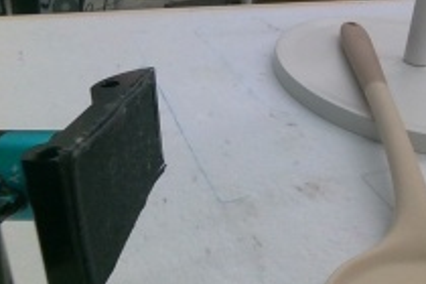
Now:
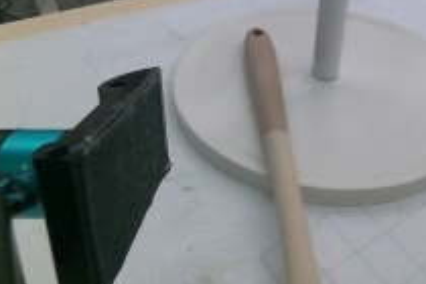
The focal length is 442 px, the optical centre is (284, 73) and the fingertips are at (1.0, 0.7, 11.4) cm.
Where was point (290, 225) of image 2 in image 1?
[399, 151]
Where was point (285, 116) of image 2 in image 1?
[384, 77]
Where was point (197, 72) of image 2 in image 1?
[297, 47]
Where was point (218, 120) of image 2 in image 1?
[320, 79]
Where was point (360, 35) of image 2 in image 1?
out of view
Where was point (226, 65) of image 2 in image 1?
[323, 45]
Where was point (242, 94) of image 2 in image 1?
[340, 65]
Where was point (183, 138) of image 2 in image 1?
[283, 91]
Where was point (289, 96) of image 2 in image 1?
[384, 69]
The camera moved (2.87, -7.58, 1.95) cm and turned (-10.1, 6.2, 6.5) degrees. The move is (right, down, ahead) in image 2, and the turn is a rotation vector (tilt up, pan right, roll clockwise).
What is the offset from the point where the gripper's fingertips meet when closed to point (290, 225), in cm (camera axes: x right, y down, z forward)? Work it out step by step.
Same point in image 1: (399, 151)
Lens distortion: small
With the camera's turn undone = (399, 151) rotated by (10.1, -6.2, -6.5) degrees = (351, 61)
Parallax in y = 61 - 225 = -164 px
Pixels from centre = 61 - 73 = -12 px
Depth = (focal length * move down - pixels from centre * move ahead) / parallax = (442 * (-7.58) - (-12) * 1.95) / (-164) = (-3350.36 - (-23.4)) / (-164) = -3326.96 / (-164) = 20.3 cm
Right of the camera = (x - centre x) * depth / focal length = (290 - 284) * 20.3 / 442 = 0.3 cm
Down from the camera = (y - centre y) * depth / focal length = (225 - 73) * 20.3 / 442 = 7.0 cm
Offset = (right, down, depth) - fingertips = (0.3, 7.0, 20.3) - (1.0, 0.7, 11.4) = (-0.7, 6.3, 8.9) cm
Would closing now pinch that exact spot? no
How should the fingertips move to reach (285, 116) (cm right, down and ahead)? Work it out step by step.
Same point in image 1: (384, 77)
Lens distortion: small
With the camera's turn undone = (384, 77) rotated by (10.1, -6.2, -6.5) degrees = (331, -10)
Parallax in y = -10 - 116 = -126 px
Pixels from centre = -10 - 73 = -83 px
Depth = (focal length * move down - pixels from centre * move ahead) / parallax = (442 * (-7.58) - (-83) * 1.95) / (-126) = (-3350.36 - (-161.85)) / (-126) = -3188.51 / (-126) = 25.3 cm
Right of the camera = (x - centre x) * depth / focal length = (285 - 284) * 25.3 / 442 = 0.1 cm
Down from the camera = (y - centre y) * depth / focal length = (116 - 73) * 25.3 / 442 = 2.5 cm
Offset = (right, down, depth) - fingertips = (0.1, 2.5, 25.3) - (1.0, 0.7, 11.4) = (-0.9, 1.8, 13.9) cm
Would closing now pinch that exact spot? no
